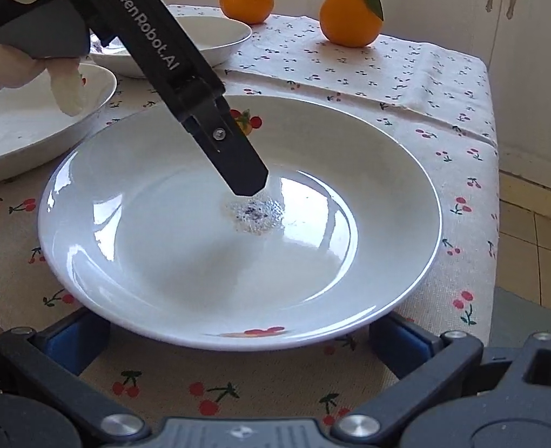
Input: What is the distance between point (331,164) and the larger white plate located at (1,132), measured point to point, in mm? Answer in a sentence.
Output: The Euclidean distance from point (331,164) to the larger white plate located at (1,132) measures 257mm.
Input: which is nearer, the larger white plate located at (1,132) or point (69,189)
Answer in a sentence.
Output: Between the larger white plate located at (1,132) and point (69,189), the one more in the foreground is point (69,189).
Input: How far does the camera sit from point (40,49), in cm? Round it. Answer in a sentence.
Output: From where the picture was taken, point (40,49) is about 15cm away.
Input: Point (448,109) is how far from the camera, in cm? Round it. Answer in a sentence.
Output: Point (448,109) is at a depth of 34cm.
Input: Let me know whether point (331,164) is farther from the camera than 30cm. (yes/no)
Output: No.
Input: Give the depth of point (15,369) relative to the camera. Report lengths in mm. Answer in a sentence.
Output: The z-distance from the camera to point (15,369) is 66mm.
